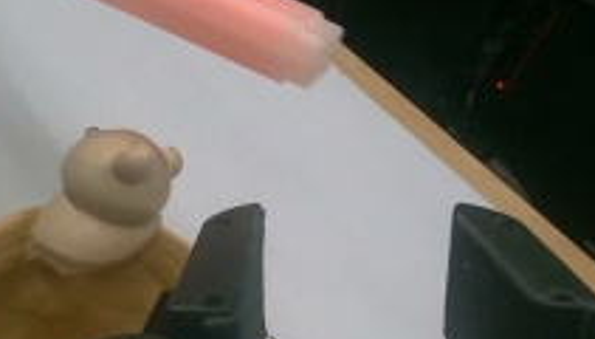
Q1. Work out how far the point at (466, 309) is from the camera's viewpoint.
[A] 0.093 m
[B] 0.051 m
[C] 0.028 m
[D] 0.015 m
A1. [A]

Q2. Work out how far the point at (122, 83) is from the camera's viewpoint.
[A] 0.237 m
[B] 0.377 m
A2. [B]

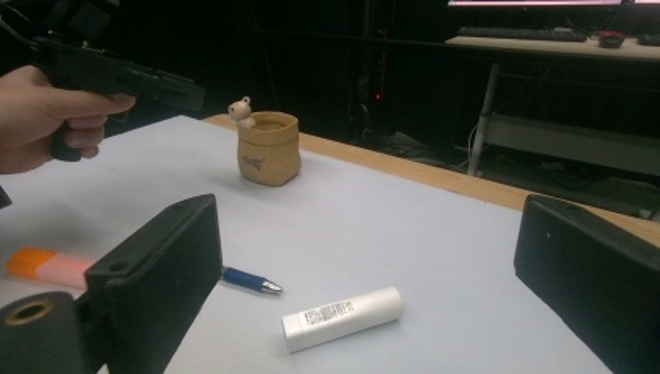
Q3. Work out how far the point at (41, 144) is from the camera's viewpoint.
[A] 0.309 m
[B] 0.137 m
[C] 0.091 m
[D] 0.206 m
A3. [A]

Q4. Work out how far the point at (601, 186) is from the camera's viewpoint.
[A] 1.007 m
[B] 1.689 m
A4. [B]

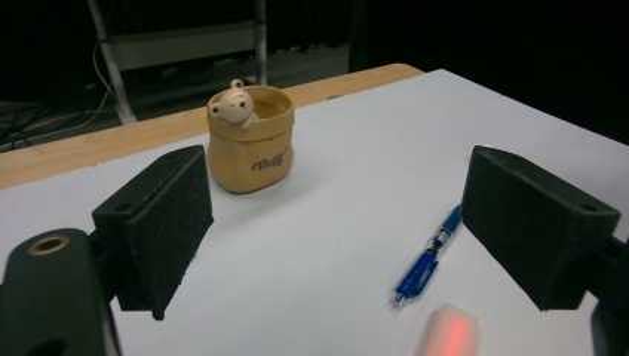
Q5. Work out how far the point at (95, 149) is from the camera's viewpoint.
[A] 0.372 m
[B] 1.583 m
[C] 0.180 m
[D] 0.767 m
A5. [A]

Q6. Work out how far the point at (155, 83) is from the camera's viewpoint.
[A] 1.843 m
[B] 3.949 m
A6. [A]

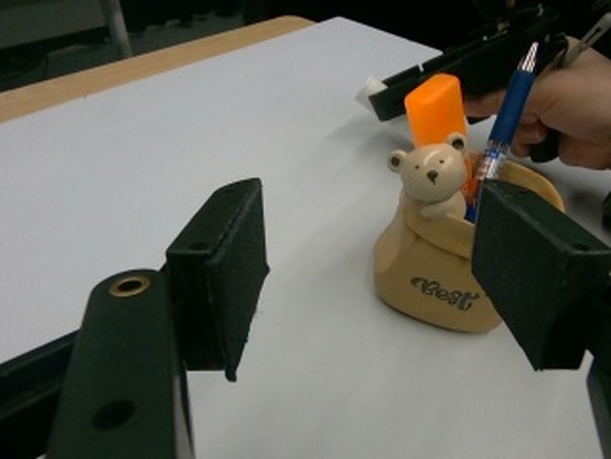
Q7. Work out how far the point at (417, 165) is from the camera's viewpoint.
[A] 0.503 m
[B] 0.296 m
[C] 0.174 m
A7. [C]

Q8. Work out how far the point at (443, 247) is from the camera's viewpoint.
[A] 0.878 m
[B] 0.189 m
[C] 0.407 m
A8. [B]

